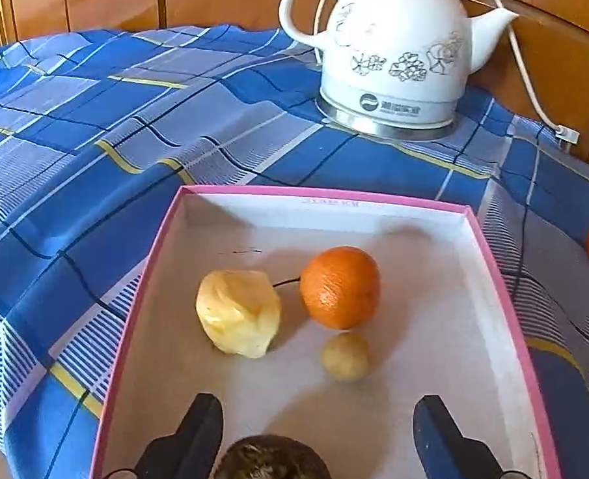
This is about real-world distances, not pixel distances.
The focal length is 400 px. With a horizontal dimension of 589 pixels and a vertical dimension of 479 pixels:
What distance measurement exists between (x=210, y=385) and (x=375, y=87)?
291mm

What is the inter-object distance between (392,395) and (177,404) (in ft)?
0.336

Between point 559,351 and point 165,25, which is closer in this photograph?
point 559,351

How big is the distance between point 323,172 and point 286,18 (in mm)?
189

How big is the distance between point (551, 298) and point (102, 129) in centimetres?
42.5

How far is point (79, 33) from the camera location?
643 mm

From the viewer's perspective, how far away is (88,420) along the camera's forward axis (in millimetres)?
159

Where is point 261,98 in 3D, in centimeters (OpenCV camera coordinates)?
(-3.6, -15.2, 41.0)

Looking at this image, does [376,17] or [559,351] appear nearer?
[559,351]

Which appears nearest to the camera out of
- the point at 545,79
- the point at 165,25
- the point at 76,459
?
the point at 76,459

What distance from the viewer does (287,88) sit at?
436 millimetres

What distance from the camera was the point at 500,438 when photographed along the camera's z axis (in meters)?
0.159

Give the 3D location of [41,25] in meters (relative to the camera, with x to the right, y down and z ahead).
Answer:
(-0.726, -0.644, 0.866)

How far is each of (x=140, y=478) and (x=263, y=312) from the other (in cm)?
11.2

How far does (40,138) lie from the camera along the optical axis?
0.368 meters

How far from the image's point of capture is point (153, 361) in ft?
0.584

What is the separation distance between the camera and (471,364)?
190mm

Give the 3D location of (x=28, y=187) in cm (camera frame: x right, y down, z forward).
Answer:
(-23.7, -5.5, 30.0)

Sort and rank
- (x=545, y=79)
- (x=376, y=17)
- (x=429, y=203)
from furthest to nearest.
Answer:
(x=545, y=79) > (x=376, y=17) > (x=429, y=203)

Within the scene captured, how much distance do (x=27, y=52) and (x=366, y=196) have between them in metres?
0.725

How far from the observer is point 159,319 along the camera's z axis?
19.4 centimetres

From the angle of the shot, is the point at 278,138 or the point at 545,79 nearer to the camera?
the point at 278,138

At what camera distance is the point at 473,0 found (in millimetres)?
412
